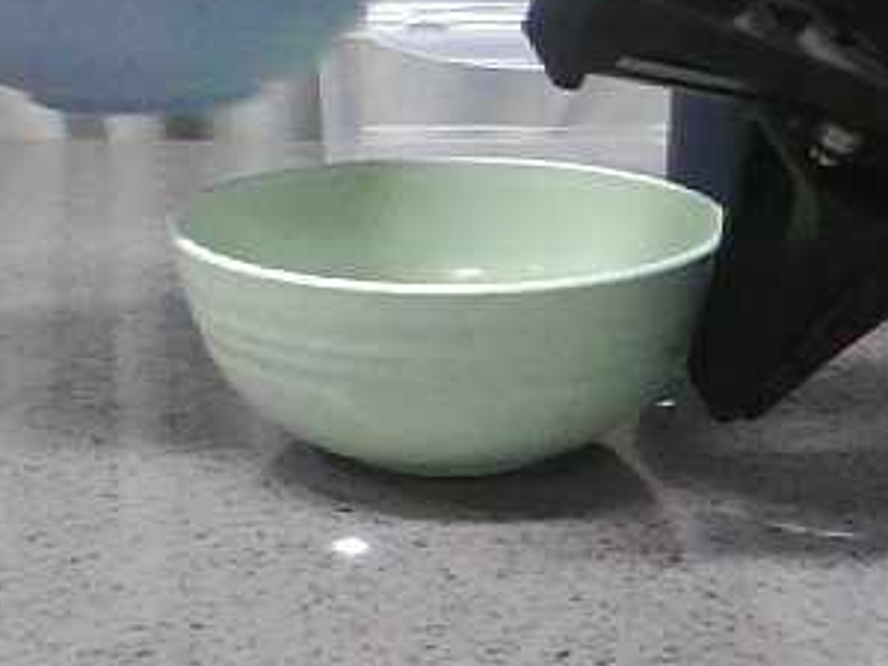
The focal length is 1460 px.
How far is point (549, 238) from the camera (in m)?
0.407
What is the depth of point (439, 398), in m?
0.303
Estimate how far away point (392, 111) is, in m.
0.752
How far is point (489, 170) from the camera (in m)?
0.409
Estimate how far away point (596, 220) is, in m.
0.398
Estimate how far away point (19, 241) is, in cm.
76.4
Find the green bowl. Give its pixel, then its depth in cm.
(427, 315), 29.1 cm
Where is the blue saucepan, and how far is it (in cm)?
(708, 149), 51.7 cm
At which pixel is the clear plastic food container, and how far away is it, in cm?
(427, 78), 75.0 cm
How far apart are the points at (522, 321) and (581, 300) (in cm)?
1.3
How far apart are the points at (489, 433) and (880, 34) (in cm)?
11.0
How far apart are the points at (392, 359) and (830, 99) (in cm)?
10.0
